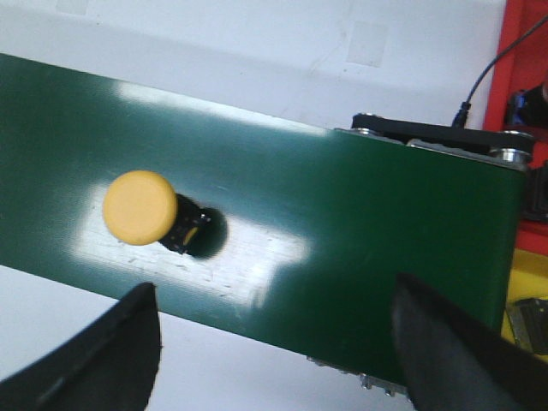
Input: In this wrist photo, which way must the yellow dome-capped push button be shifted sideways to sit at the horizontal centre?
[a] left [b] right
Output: [b] right
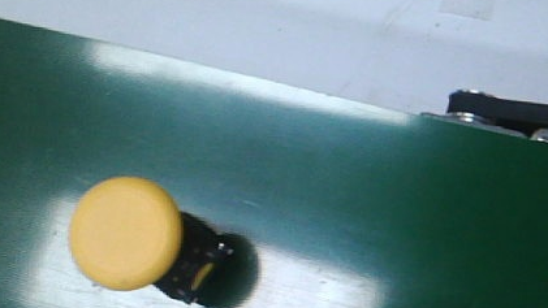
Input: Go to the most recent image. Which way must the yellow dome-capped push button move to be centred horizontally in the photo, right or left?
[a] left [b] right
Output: [b] right
